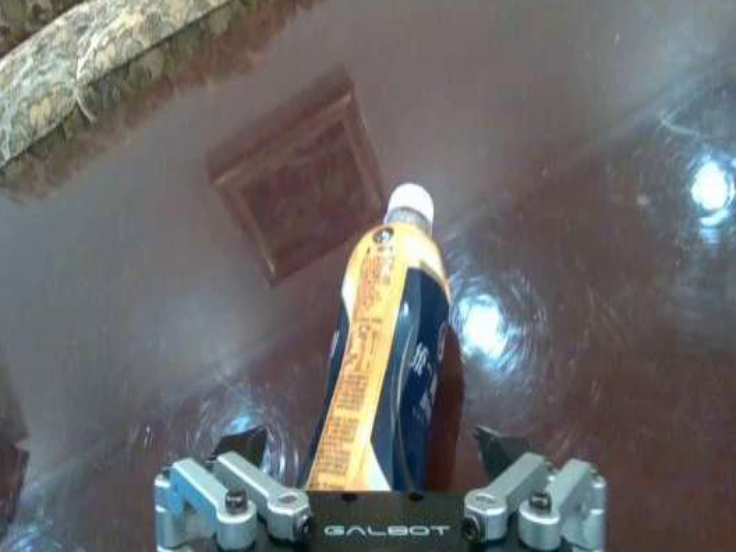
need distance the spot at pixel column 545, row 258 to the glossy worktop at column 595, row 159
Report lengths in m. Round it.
0.08
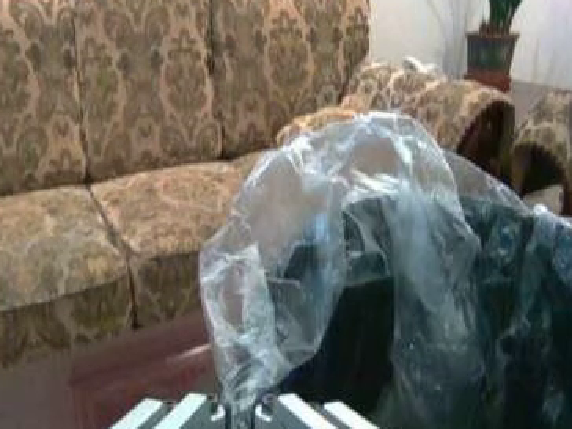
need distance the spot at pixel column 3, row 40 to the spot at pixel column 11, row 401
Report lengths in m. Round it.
1.14
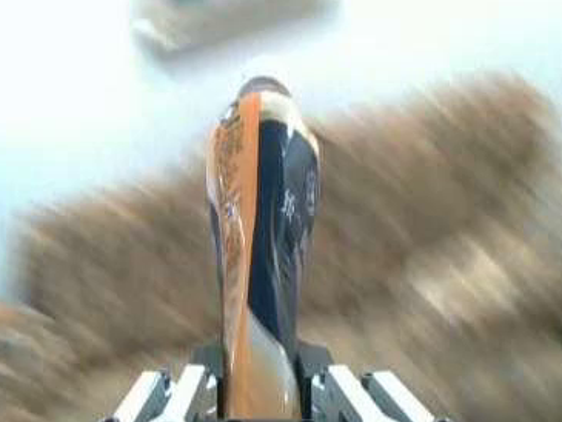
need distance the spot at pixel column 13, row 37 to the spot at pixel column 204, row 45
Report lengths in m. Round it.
0.65
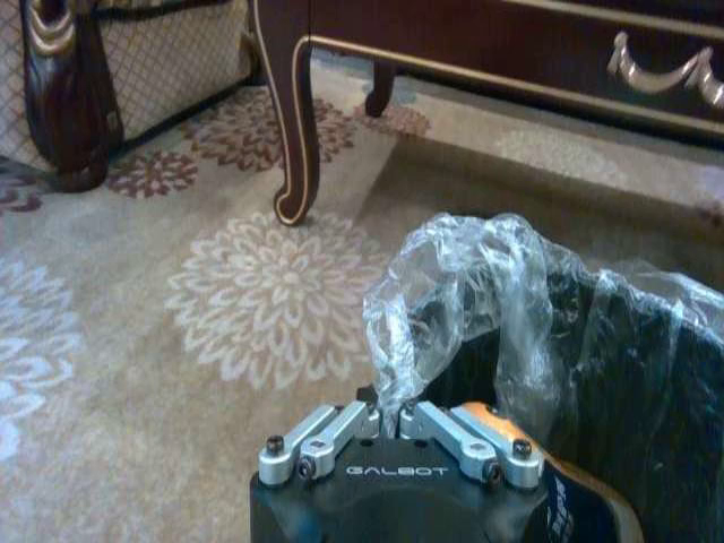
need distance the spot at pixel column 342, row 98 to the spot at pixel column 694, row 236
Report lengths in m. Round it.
1.18
